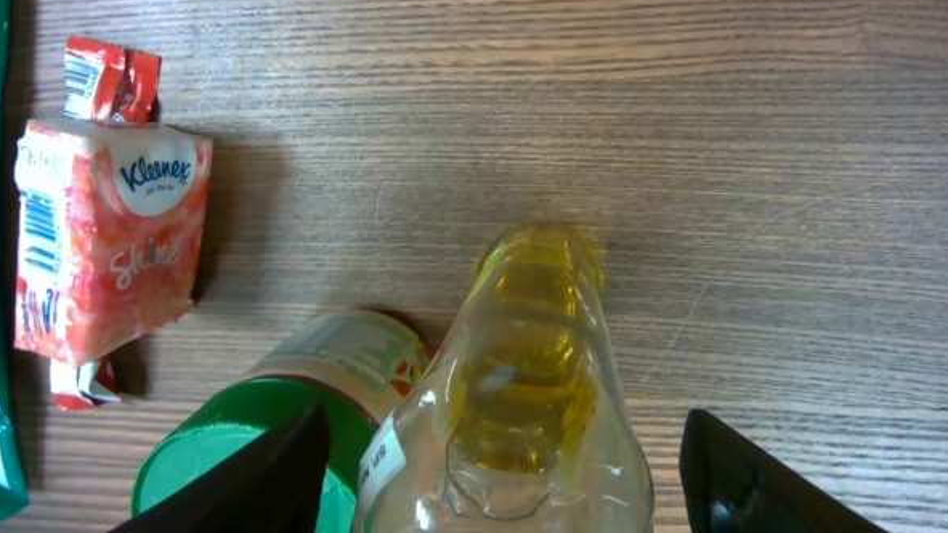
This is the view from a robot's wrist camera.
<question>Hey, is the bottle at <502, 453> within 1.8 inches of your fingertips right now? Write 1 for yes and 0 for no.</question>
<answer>1</answer>
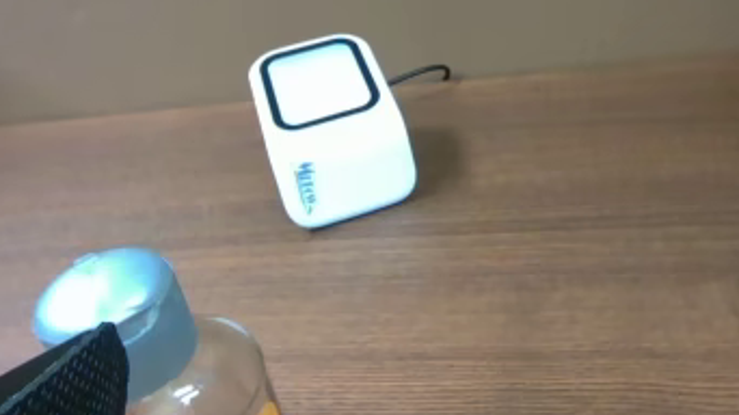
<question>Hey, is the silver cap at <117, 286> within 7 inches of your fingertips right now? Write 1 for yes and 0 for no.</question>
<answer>1</answer>
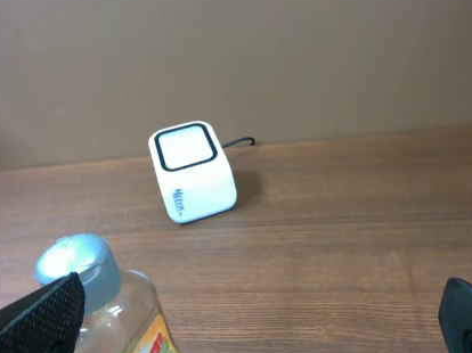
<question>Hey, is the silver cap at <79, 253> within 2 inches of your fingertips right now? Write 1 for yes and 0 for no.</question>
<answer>0</answer>
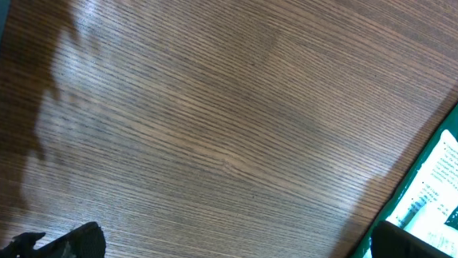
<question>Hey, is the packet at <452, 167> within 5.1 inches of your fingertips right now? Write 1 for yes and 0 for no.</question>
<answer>0</answer>
